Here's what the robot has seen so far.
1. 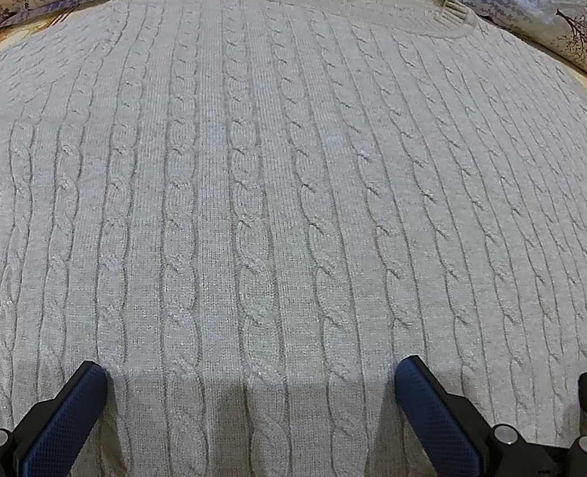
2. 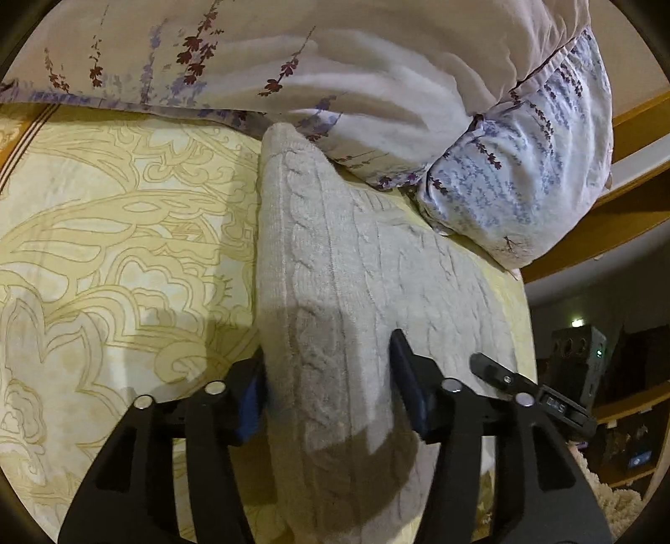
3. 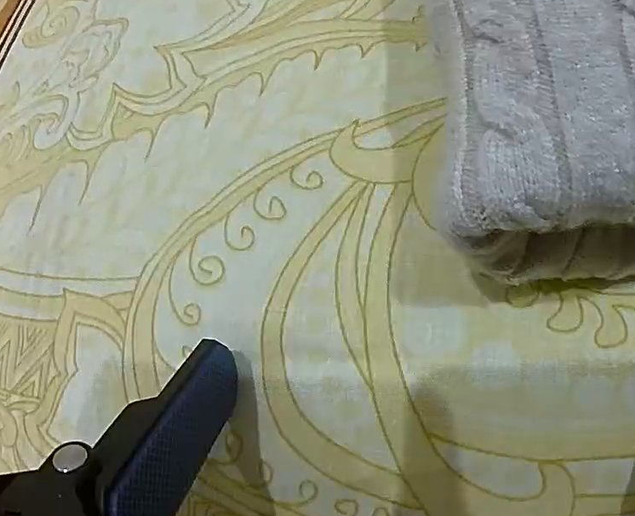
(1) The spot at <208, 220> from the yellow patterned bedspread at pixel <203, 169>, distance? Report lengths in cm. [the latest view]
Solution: Approx. 1.5 cm.
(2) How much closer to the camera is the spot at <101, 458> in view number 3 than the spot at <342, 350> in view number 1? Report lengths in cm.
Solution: 3.3 cm.
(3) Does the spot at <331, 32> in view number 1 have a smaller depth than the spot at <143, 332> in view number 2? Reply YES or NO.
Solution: NO.
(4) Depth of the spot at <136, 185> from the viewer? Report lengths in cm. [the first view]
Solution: Approx. 13.2 cm.
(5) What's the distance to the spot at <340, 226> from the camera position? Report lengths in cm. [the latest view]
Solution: Approx. 12.1 cm.
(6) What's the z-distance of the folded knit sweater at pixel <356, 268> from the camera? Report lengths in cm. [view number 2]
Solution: Approx. 11.8 cm.
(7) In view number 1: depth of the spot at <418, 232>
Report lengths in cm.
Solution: Approx. 13.5 cm.
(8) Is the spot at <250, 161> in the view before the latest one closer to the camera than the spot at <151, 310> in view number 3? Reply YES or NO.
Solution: NO.
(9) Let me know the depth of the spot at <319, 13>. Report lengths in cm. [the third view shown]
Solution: Approx. 14.4 cm.
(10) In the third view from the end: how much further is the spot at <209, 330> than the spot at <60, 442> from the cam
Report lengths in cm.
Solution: Approx. 4.8 cm.
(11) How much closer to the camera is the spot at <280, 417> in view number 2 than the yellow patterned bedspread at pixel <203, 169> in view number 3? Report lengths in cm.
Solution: 5.4 cm.
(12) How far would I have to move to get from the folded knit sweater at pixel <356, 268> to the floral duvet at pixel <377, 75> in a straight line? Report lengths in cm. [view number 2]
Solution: Approx. 12.4 cm.
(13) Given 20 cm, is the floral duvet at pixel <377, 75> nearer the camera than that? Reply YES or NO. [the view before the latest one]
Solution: YES.
